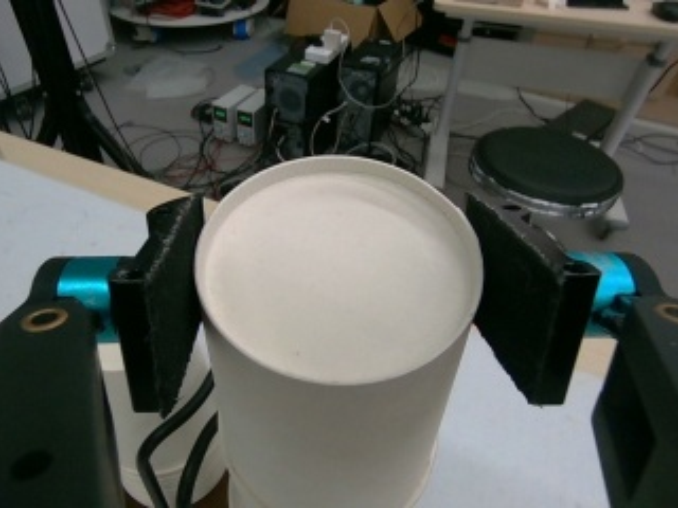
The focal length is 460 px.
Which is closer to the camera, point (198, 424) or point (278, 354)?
point (278, 354)

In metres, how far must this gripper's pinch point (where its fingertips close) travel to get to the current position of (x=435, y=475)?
0.272

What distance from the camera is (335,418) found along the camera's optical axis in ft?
0.270

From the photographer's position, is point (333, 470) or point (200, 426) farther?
point (200, 426)

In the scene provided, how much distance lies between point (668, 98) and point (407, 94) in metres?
1.136

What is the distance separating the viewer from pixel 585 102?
7.461 feet

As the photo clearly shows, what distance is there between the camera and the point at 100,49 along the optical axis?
220.9 centimetres

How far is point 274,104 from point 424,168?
2.073ft

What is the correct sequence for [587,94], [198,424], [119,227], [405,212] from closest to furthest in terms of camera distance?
[405,212] < [198,424] < [119,227] < [587,94]

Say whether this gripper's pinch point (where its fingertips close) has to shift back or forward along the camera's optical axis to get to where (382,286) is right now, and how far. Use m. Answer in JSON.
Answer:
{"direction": "back", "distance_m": 0.021}

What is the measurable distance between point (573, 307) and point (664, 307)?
0.012m

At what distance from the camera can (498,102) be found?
2.377 m

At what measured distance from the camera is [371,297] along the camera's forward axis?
89 millimetres

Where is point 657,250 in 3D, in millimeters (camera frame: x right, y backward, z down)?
(1075, -1660, -11)

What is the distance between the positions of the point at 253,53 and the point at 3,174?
2.404 metres

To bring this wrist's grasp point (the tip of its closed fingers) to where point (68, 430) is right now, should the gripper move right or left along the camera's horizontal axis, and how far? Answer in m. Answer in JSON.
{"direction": "left", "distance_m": 0.028}

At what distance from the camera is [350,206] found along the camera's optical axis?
0.343ft

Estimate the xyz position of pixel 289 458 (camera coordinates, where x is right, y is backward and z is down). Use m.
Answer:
(-0.010, -0.094, 0.042)

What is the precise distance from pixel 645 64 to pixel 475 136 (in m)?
0.649

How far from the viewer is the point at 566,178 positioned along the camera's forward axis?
1023mm

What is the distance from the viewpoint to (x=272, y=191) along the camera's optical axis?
0.108m

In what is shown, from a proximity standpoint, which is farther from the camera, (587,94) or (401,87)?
(401,87)

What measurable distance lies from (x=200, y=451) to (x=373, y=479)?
0.402ft

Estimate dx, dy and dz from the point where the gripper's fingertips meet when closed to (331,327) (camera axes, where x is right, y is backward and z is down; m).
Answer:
(0.000, 0.029, 0.007)

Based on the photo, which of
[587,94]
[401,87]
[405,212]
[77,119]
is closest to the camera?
[405,212]

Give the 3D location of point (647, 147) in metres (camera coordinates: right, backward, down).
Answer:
(1.368, -2.179, -0.479)

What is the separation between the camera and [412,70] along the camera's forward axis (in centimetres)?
256.4
